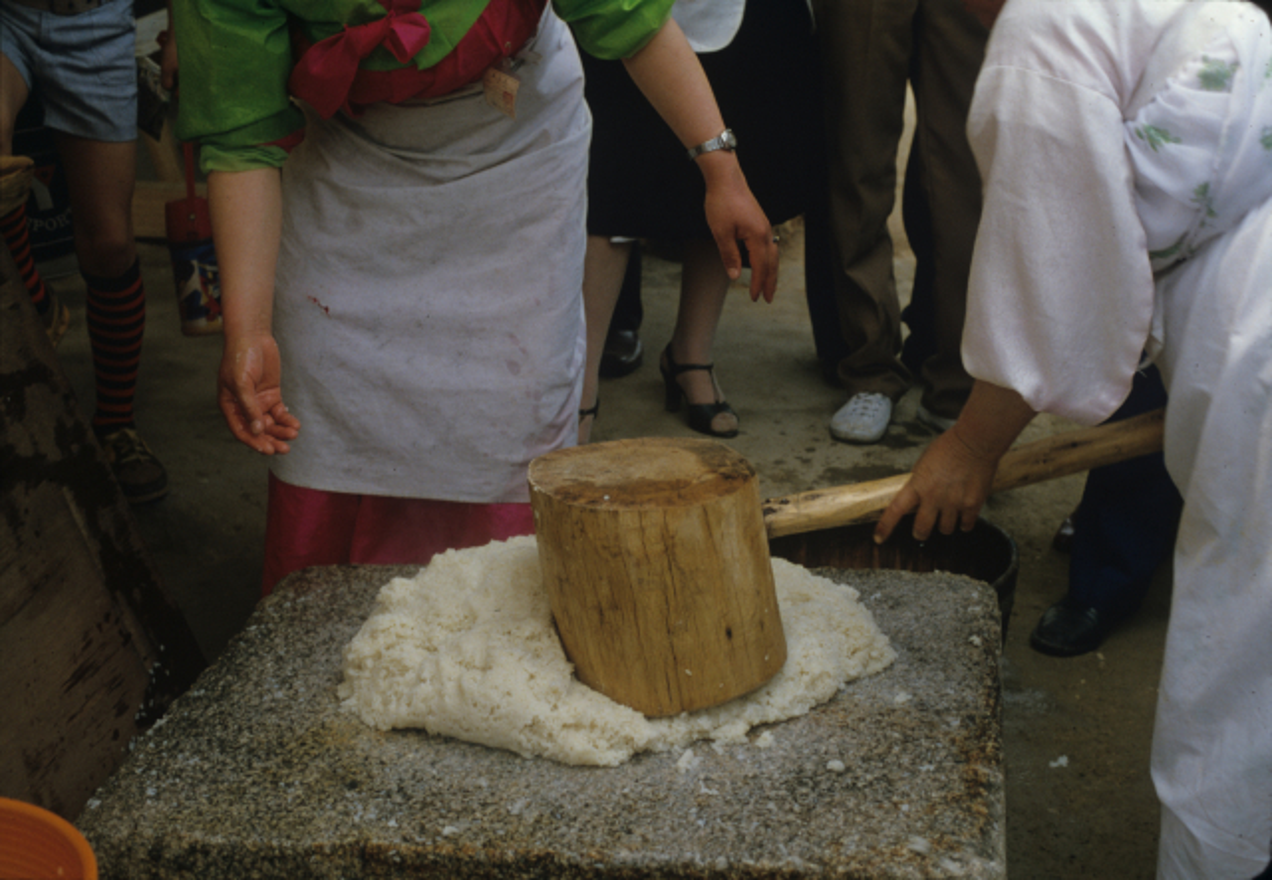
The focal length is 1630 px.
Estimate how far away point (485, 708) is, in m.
1.213
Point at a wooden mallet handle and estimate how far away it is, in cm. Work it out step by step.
Location: (1006, 477)
Edge pixels: (764, 521), (1161, 430)
Apparent size = sqrt((1161 - 764)^2 + (521 - 430)^2) = 407 px
Actual size ≈ 36.1 cm
Distance from the camera = focal length * actual size / apparent size = 1630 * 36.1 / 407 = 144.6 cm
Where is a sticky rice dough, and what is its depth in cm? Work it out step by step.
Location: (531, 686)
Edge pixels: (344, 658), (885, 666)
Apparent size = sqrt((885 - 344)^2 + (666 - 658)^2) = 541 px
Actual size ≈ 42.0 cm
Distance from the camera = focal length * actual size / apparent size = 1630 * 42.0 / 541 = 126.5 cm
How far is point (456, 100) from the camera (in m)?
1.459
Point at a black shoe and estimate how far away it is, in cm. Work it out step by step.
Location: (696, 410)
Edge pixels: (662, 350), (728, 436)
Apparent size = sqrt((728 - 662)^2 + (436 - 350)^2) = 108 px
Actual size ≈ 17.1 cm
Distance from the camera = focal length * actual size / apparent size = 1630 * 17.1 / 108 = 258.1 cm
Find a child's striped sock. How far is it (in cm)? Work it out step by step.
Location: (116, 344)
Edge pixels: (110, 432), (134, 261)
Apparent size = sqrt((134 - 110)^2 + (432 - 261)^2) = 173 px
Actual size ≈ 24.5 cm
Distance from the camera = focal length * actual size / apparent size = 1630 * 24.5 / 173 = 230.8 cm
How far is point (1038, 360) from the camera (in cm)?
125.1
